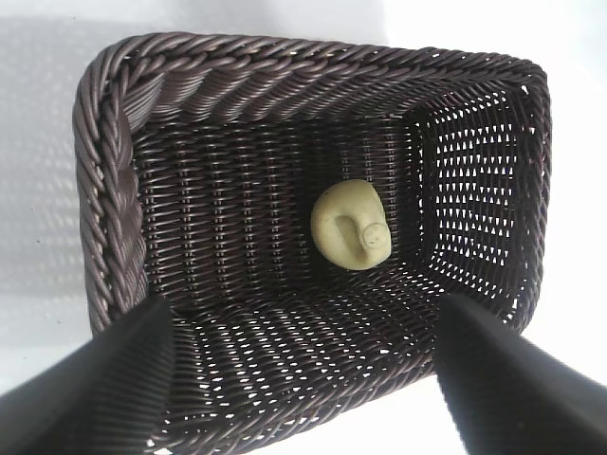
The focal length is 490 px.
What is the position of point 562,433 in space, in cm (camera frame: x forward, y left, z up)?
(7.2, -3.7, -3.2)

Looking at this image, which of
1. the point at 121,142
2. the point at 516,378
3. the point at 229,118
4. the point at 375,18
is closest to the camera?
the point at 516,378

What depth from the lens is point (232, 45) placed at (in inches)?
7.74

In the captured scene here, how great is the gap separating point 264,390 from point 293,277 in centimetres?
8.9

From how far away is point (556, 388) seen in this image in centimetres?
7.9

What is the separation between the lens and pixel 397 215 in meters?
0.366

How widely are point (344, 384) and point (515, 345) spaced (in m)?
0.175

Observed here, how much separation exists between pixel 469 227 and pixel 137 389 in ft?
0.951

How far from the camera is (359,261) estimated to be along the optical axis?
1.050 feet

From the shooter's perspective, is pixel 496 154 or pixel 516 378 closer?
pixel 516 378

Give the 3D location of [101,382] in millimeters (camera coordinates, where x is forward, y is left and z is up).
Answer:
(80, 34, -27)

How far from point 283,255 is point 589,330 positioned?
0.429 meters

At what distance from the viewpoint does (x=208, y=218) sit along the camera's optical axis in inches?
11.62

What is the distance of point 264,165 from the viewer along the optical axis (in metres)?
0.309

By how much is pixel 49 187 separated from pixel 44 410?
0.750ft

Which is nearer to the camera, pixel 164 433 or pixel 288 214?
pixel 164 433

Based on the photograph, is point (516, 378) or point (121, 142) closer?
point (516, 378)

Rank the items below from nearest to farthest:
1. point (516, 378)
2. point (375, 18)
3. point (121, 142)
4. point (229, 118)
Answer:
1. point (516, 378)
2. point (121, 142)
3. point (229, 118)
4. point (375, 18)

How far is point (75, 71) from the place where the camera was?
26.7cm

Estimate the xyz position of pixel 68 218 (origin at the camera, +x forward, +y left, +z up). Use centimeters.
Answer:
(27.7, 13.5, -0.2)

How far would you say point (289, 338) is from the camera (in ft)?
0.932

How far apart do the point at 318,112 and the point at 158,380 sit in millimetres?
224

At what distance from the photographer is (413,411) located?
0.454 m
